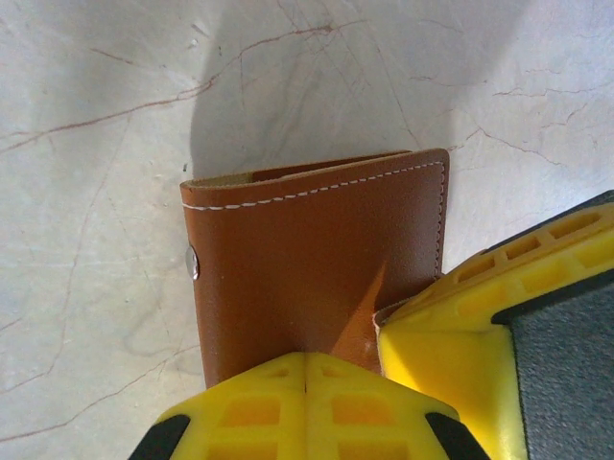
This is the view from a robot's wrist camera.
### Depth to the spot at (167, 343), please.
about 3.3 in

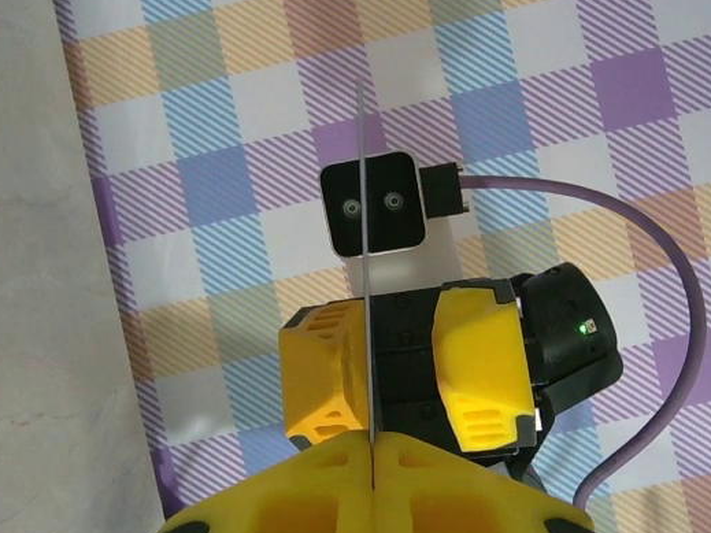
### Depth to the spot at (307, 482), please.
about 2.9 in

